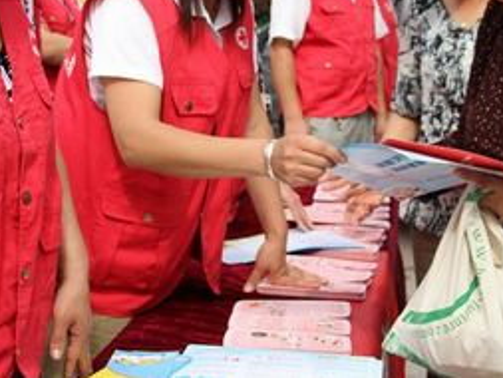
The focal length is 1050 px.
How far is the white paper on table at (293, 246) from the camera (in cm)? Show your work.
Edges: (221, 258), (360, 241)
Actual size ~ 35.1 cm
Size in pixels = sqrt((360 - 221)**2 + (258 - 241)**2) = 140 px
Distance = focal length * actual size / size in pixels = 1050 * 35.1 / 140 = 263.2 cm
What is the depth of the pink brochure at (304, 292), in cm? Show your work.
Edges: (257, 287), (366, 292)
Actual size ~ 23.5 cm
Size in pixels = sqrt((366 - 257)**2 + (292 - 287)**2) = 109 px
Distance = focal length * actual size / size in pixels = 1050 * 23.5 / 109 = 226.4 cm
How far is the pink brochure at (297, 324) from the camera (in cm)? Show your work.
Edges: (228, 322), (351, 327)
Actual size ~ 24.0 cm
Size in pixels = sqrt((351 - 228)**2 + (327 - 322)**2) = 123 px
Distance = focal length * actual size / size in pixels = 1050 * 24.0 / 123 = 204.9 cm
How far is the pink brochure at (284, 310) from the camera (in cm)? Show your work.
Edges: (234, 307), (351, 310)
Actual size ~ 24.1 cm
Size in pixels = sqrt((351 - 234)**2 + (310 - 307)**2) = 117 px
Distance = focal length * actual size / size in pixels = 1050 * 24.1 / 117 = 216.3 cm
